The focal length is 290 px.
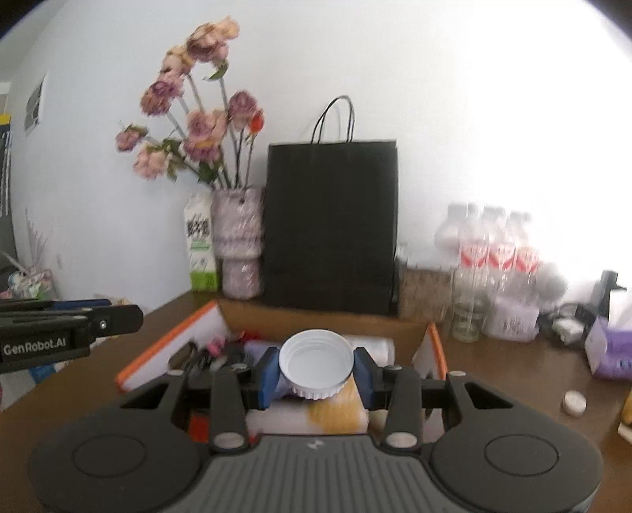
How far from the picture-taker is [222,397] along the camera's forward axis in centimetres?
7.4

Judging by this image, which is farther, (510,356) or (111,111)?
(111,111)

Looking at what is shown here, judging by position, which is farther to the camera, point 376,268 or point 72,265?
point 72,265

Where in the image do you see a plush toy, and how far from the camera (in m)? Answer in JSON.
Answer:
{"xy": [336, 410], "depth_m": 0.248}

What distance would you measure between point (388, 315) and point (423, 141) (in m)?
0.36

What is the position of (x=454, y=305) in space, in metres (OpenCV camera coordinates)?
(0.248, 0.037, 0.491)

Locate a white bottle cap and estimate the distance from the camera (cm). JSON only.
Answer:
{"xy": [316, 367], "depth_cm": 13.5}

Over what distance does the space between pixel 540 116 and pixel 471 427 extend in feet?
2.23

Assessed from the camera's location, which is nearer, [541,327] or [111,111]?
[541,327]

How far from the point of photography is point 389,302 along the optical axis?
0.54 meters

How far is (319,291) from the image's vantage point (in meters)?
0.57

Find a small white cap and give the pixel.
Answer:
(575, 403)

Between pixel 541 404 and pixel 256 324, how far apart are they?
43.5cm

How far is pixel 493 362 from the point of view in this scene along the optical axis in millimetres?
393

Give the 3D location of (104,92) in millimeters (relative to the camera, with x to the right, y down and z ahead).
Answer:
(-807, -731, 709)

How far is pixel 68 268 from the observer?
109.3 centimetres

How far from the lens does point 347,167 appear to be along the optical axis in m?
0.48

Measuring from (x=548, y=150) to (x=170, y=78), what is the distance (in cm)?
74.4

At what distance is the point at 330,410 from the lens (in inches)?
9.76

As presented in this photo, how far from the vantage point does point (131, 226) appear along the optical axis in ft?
2.77

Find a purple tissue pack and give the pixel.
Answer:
(608, 351)
